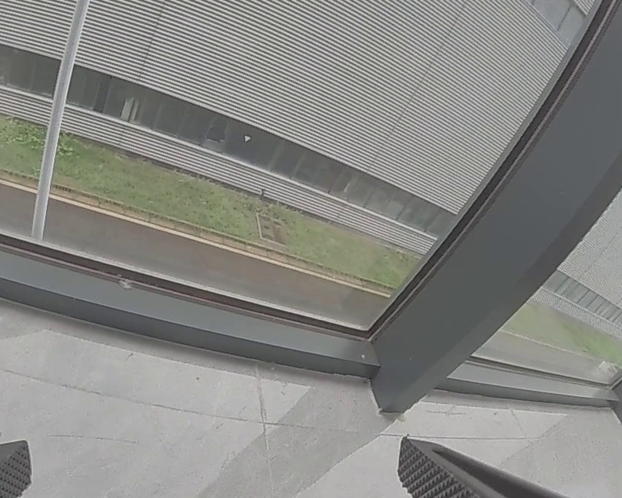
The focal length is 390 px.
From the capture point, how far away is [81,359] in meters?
0.492

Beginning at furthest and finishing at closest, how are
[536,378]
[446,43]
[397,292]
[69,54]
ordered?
[536,378] > [397,292] > [446,43] > [69,54]

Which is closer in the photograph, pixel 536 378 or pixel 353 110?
pixel 353 110

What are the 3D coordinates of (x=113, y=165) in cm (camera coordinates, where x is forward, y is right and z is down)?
(50.5, -27.8, -12.2)

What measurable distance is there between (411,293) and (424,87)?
39.1cm

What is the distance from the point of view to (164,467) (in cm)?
44.7

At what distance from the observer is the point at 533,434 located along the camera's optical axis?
100.9 cm

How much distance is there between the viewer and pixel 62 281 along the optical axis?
0.523 m

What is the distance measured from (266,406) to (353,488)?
19.7 cm

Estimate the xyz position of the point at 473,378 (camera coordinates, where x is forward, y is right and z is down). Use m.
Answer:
(0.964, 0.420, 0.319)

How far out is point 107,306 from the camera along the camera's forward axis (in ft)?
1.777

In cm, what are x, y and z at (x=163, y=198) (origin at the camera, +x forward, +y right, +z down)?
(55.8, -21.9, -7.7)

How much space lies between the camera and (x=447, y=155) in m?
0.642

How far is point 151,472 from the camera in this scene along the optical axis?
1.417ft

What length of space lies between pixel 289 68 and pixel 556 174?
43.4 cm

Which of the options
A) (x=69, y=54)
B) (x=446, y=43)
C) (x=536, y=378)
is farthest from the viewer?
(x=536, y=378)

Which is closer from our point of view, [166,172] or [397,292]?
[166,172]

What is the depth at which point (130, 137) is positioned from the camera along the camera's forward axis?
491 millimetres

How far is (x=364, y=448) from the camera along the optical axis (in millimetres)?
663

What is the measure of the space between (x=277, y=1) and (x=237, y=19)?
0.179 ft

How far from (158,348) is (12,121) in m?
0.417

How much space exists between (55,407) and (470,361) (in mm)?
973

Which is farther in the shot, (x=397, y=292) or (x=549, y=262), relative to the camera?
(x=397, y=292)
